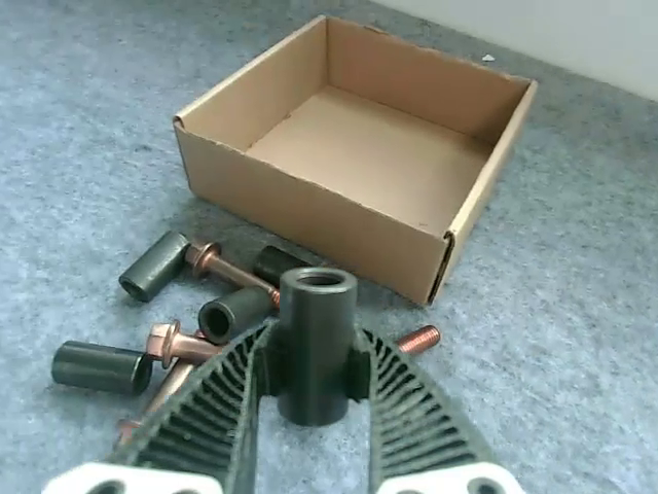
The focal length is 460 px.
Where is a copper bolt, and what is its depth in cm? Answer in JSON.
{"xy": [204, 256], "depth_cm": 22.7}
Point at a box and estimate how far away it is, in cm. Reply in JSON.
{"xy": [357, 141], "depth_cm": 31.6}
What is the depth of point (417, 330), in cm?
21.8
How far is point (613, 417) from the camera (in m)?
0.20
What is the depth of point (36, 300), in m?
0.22
